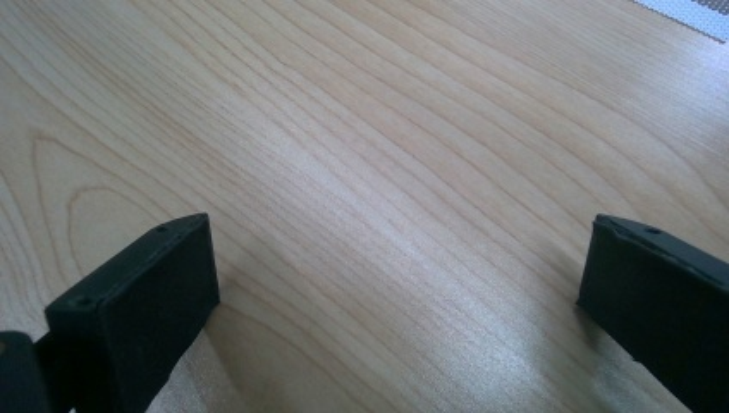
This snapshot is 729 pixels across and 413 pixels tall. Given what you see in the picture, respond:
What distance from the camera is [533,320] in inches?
3.74

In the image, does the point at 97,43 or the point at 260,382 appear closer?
the point at 260,382

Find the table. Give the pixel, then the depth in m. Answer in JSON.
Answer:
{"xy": [361, 171], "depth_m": 0.114}

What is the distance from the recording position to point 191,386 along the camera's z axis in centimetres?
8.9

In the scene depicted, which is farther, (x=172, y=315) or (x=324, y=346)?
(x=324, y=346)

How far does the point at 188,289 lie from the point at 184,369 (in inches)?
1.17

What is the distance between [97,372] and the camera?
5.5 centimetres

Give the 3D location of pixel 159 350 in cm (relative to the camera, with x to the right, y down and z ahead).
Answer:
(-3.6, 2.5, 6.5)

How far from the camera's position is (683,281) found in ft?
0.20

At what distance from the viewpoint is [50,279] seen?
0.324ft

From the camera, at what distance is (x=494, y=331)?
94 millimetres

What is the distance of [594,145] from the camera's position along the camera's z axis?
11.8 centimetres

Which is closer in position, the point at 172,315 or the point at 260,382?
the point at 172,315

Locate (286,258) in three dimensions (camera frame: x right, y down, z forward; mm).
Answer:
(-21, 14, 102)

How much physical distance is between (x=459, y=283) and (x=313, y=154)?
0.190ft

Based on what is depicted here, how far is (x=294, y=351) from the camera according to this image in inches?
3.63

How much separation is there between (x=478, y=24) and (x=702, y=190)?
9.2cm

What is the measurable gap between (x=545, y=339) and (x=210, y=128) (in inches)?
4.55
